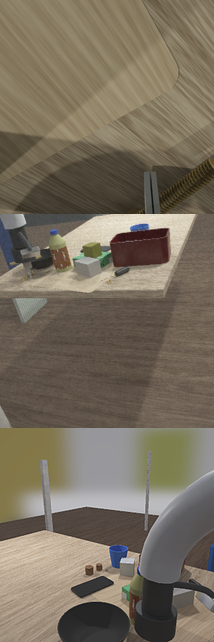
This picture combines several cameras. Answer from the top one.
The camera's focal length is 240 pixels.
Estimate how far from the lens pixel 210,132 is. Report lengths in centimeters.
The depth is 14 cm.
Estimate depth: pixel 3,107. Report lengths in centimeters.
I'd say 14 cm.
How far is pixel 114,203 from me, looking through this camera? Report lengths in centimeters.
17 cm or so.
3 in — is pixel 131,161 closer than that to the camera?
No
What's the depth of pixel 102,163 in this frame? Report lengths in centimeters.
15 cm, roughly.
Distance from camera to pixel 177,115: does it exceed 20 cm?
No
